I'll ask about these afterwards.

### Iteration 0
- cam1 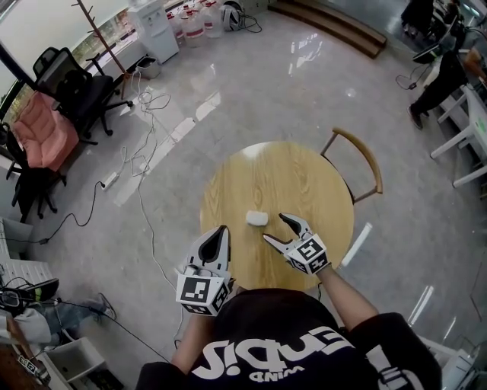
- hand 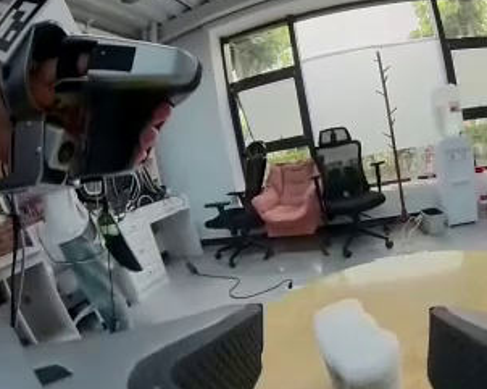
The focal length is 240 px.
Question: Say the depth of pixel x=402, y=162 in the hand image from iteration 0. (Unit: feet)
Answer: 7.5 feet


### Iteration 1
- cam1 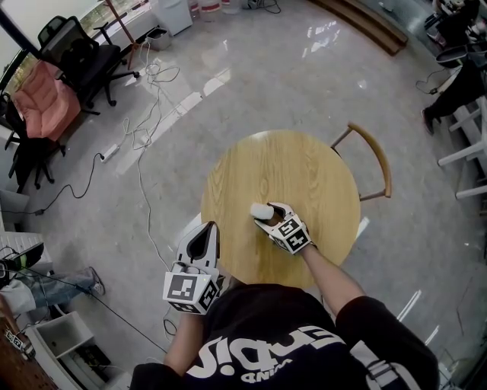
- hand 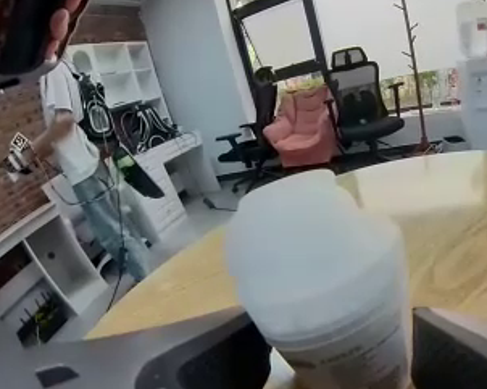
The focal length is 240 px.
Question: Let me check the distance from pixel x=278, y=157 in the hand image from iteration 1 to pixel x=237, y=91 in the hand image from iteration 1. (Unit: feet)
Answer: 3.1 feet

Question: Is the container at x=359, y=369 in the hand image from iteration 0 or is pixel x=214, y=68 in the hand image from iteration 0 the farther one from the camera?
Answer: Pixel x=214, y=68 in the hand image from iteration 0

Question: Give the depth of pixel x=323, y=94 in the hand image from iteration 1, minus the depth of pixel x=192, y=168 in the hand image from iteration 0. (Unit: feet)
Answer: -3.2 feet

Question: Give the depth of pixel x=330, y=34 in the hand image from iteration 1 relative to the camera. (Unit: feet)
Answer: 7.1 feet

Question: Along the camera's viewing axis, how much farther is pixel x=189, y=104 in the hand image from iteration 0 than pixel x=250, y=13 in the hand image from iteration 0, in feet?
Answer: 1.9 feet

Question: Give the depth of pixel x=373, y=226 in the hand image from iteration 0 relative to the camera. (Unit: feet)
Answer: 7.3 feet

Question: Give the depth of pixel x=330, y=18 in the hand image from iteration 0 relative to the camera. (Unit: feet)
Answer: 7.7 feet

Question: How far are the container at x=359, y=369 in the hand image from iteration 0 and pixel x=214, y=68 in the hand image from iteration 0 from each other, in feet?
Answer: 10.5 feet

